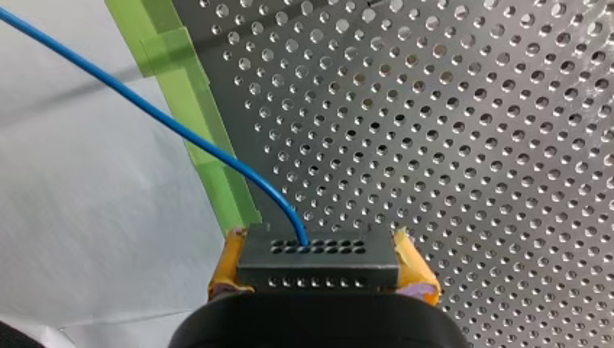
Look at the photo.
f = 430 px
### Give me the depth of the black perforated connector seen at (319,257). Reply in plain English.
The distance from the camera to the black perforated connector seen at (319,257) is 4.4 in.

### Say how far the black perforated connector seen at (319,257) is from the spot at (268,116). Reply in plain English.
The distance from the black perforated connector seen at (319,257) to the spot at (268,116) is 10.1 in.

### how far away is the spot at (465,50) from the camera in this shot
Reply in plain English.
The estimated depth of the spot at (465,50) from the camera is 12.3 in.

